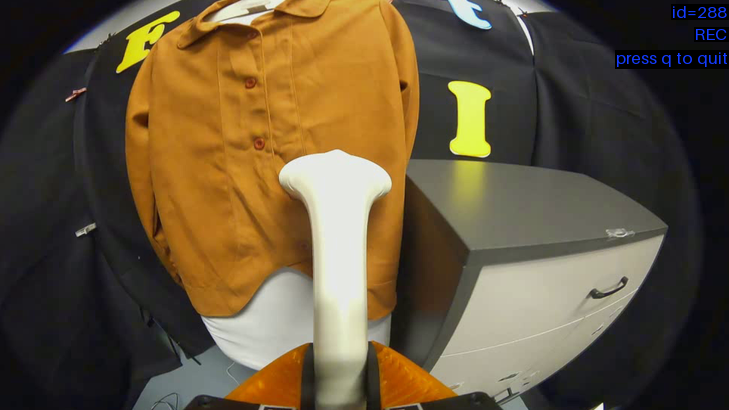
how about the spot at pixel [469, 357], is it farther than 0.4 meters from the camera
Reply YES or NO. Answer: NO
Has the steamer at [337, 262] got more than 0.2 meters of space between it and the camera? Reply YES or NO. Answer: NO
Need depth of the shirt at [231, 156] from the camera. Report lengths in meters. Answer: 0.273 meters
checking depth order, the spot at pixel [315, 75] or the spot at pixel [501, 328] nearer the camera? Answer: the spot at pixel [501, 328]
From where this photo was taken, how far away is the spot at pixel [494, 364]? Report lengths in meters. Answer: 0.239 meters
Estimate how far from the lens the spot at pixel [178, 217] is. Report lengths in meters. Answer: 0.270 meters
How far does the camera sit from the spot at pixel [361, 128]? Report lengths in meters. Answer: 0.281 meters
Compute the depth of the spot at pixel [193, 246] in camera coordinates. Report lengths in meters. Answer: 0.282 meters
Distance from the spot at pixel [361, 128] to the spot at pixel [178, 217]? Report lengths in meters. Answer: 0.275 meters
